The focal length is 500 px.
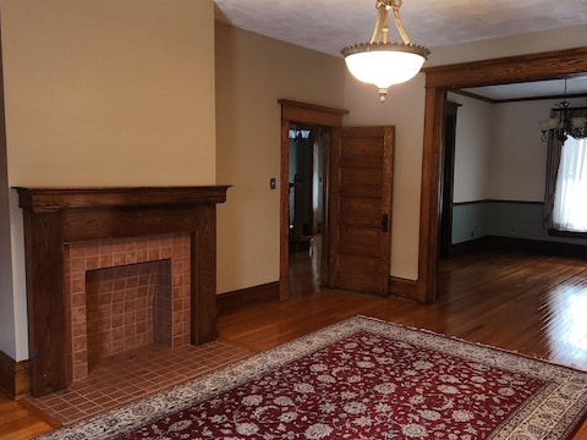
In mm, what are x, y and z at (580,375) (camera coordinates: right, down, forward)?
(2029, 1104, 3422)

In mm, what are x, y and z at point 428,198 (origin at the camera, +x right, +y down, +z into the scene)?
(1487, -235, 5420)

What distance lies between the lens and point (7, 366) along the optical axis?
328 cm

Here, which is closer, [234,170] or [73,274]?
[73,274]

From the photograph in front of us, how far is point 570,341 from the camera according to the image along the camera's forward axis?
4.17 m

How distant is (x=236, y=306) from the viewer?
5078 millimetres

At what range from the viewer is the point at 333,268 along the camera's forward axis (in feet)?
20.1

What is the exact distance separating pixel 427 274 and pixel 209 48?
10.6 ft

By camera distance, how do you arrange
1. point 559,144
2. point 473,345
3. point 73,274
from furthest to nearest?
1. point 559,144
2. point 473,345
3. point 73,274

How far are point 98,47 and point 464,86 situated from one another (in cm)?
352

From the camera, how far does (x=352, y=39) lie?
5.08 m

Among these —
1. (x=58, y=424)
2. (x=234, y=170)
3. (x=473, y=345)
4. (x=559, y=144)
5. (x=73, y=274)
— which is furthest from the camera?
(x=559, y=144)

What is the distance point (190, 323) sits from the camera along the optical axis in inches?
162

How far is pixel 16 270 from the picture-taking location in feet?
10.5

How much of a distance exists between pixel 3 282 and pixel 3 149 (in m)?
0.85

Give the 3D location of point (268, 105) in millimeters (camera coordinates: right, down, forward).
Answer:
(-254, -1180, 5195)

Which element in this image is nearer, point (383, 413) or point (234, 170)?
point (383, 413)

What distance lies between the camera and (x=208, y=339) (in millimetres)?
4162

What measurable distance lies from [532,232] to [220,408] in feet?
24.9

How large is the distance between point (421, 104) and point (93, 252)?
369 centimetres

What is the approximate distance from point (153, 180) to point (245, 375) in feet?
5.15

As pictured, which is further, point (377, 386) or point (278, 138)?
point (278, 138)

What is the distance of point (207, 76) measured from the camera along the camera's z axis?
410 cm
